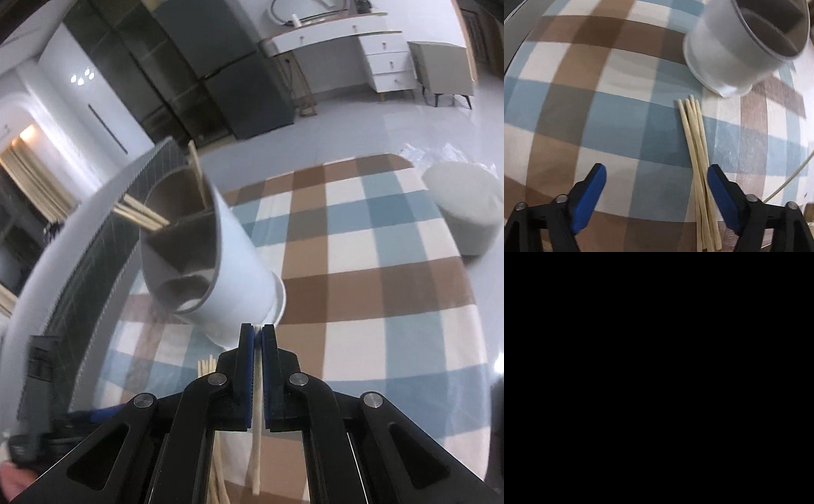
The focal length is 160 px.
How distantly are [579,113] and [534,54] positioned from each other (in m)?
0.13

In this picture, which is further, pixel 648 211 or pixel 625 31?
pixel 625 31

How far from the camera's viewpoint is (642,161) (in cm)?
16.1

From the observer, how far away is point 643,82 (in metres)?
0.18

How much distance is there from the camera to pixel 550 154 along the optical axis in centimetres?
14.1

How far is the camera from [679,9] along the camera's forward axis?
22.8 centimetres

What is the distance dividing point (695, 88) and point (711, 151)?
81 mm

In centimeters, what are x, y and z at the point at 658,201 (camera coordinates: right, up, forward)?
(0.0, -8.0, 15.6)

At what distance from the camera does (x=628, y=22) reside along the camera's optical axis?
0.20 meters

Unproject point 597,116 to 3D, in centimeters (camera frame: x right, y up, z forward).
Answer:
(-6.7, 1.0, 16.1)

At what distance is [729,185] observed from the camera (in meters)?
0.09

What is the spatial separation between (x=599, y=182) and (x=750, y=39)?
0.16 m

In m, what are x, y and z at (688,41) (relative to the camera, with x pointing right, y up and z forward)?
(0.037, 0.105, 0.176)

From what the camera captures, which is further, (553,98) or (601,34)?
(601,34)

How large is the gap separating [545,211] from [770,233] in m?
0.32

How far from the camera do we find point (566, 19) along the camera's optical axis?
0.588 ft

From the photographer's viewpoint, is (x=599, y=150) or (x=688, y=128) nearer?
(x=599, y=150)

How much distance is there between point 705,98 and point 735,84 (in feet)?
0.14

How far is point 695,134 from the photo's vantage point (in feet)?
0.58

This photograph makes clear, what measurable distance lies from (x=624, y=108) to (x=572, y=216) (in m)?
0.13

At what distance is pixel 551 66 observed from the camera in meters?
0.16
